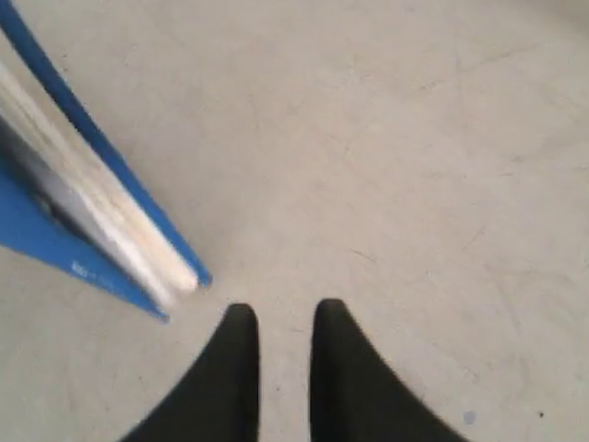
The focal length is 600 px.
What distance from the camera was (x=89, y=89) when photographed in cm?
37.3

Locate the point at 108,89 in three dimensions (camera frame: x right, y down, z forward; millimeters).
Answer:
(-115, -82, 366)

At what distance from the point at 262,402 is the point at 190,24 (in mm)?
225

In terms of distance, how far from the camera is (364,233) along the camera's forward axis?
26.6 centimetres

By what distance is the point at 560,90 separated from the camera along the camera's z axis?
253mm

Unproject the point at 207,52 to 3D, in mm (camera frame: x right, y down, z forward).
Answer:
(-51, -98, 343)

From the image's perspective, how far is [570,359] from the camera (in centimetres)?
21.9

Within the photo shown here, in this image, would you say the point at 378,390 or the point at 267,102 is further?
the point at 267,102

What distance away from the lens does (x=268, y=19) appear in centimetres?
33.3

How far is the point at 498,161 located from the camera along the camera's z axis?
0.829ft

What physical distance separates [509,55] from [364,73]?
0.07 meters

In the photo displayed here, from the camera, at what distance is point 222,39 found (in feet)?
1.12

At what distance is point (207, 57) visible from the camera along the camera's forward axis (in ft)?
1.12

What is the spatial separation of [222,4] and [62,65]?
121 millimetres

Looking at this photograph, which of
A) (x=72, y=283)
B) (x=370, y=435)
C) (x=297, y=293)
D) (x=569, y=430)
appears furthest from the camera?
(x=72, y=283)

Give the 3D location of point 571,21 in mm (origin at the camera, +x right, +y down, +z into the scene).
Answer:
(121, -88, 261)

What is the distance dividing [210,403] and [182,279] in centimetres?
19.8

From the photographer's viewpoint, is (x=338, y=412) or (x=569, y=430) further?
(x=569, y=430)

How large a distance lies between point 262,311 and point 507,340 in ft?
0.34

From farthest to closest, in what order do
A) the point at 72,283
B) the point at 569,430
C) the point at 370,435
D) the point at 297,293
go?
the point at 72,283
the point at 297,293
the point at 569,430
the point at 370,435

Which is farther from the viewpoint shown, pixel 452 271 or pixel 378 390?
pixel 452 271

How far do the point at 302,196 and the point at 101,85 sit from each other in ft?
0.55

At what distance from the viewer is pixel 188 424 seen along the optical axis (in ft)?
0.25
